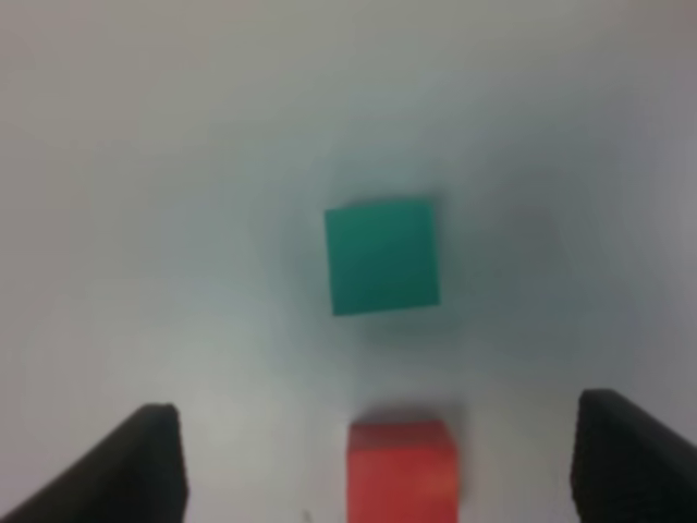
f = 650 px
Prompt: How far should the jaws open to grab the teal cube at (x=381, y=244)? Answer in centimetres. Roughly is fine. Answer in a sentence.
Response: Measured across, the teal cube at (x=381, y=244) comes to 4 centimetres.

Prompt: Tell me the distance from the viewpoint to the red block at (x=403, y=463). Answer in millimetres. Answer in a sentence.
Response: The range from the camera to the red block at (x=403, y=463) is 230 millimetres.

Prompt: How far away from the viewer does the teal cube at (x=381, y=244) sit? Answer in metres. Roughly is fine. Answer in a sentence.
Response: Seen from the camera, the teal cube at (x=381, y=244) lies at a depth of 0.23 metres.

